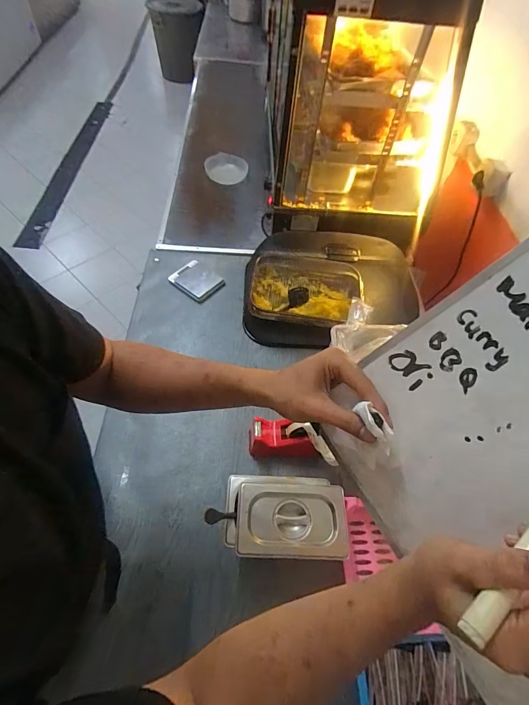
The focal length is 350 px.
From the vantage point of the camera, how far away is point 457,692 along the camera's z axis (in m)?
0.519

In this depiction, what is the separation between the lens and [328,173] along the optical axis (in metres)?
1.008

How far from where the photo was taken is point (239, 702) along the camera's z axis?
11.30 inches

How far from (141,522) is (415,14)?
3.573 ft

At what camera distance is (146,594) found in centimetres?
58.7

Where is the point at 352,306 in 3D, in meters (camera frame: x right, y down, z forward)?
(0.195, -0.101, 0.785)

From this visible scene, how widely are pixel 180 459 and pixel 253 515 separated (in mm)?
219

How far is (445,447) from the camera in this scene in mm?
300

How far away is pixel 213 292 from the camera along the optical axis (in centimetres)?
98.4

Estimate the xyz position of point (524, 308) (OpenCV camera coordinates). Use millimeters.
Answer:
(190, -32, 259)

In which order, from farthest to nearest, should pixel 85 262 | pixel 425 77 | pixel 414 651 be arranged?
pixel 85 262, pixel 425 77, pixel 414 651

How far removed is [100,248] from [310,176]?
1.766 meters

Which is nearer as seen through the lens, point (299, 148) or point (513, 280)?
point (513, 280)

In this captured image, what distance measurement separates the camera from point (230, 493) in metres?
0.599

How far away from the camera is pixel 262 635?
314 millimetres

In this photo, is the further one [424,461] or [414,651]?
[414,651]

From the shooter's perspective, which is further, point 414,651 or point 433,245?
point 433,245

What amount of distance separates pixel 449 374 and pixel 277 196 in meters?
0.871

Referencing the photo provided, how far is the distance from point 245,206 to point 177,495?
3.211ft

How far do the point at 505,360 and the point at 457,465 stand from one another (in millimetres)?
95

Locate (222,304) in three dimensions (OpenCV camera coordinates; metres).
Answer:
(-0.115, -0.131, 0.973)

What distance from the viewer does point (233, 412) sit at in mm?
771

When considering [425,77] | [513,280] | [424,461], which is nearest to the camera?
[513,280]
